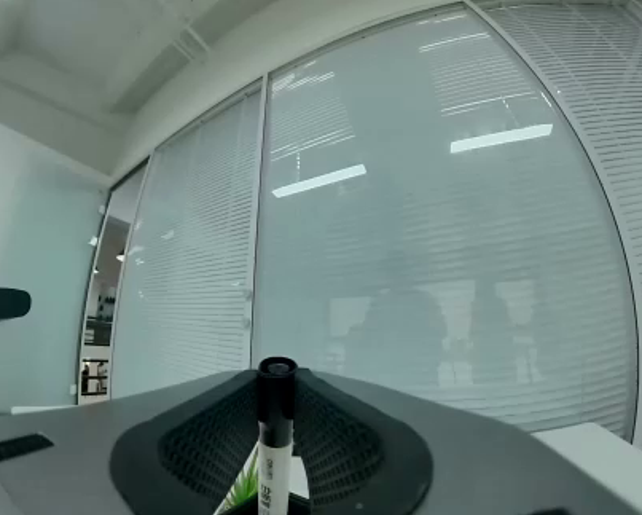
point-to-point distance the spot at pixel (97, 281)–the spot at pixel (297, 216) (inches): 82.5
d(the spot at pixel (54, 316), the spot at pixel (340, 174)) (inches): 95.0
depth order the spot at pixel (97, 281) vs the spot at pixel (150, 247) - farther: spot at pixel (97, 281)
